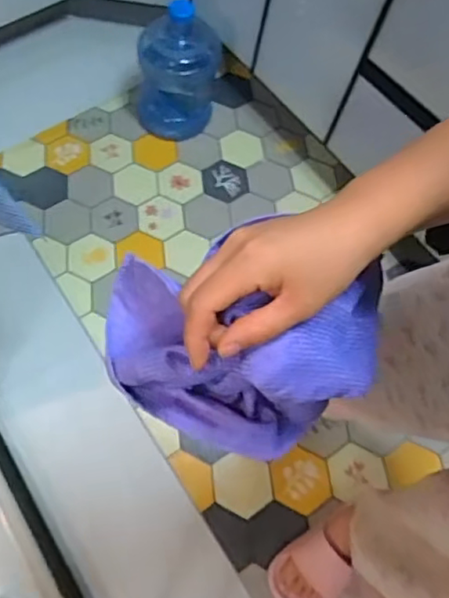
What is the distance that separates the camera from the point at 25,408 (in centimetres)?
122.5

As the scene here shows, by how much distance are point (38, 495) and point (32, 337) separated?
0.311 metres

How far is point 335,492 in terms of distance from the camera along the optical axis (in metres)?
1.259

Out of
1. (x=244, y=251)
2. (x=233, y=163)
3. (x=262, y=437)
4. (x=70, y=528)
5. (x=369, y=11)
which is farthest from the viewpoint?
(x=233, y=163)

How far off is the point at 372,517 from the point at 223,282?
67.9 centimetres

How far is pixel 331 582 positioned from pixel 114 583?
382mm

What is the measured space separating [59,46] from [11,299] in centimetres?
84.7

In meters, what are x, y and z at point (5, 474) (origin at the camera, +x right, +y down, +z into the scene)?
(-0.422, 0.331, 1.160)

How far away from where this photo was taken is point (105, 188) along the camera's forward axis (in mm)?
1441

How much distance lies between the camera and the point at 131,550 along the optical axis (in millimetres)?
1192

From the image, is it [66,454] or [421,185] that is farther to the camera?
[66,454]

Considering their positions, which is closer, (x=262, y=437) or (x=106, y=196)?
(x=262, y=437)

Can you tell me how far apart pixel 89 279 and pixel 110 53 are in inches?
33.50

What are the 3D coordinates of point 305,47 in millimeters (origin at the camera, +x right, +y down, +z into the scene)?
(192, -594, 1369)

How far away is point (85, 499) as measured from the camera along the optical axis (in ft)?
3.956

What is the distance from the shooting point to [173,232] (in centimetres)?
142.6

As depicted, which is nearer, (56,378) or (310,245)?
(310,245)

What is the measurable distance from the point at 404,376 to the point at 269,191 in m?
0.841

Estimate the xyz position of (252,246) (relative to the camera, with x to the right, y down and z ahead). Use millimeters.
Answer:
(15, -31, 348)

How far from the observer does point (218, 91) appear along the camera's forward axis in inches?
62.35

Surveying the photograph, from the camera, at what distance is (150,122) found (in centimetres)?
146.8

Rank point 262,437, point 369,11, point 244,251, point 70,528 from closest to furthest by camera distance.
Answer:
point 244,251
point 262,437
point 70,528
point 369,11

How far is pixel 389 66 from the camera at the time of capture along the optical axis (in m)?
1.148
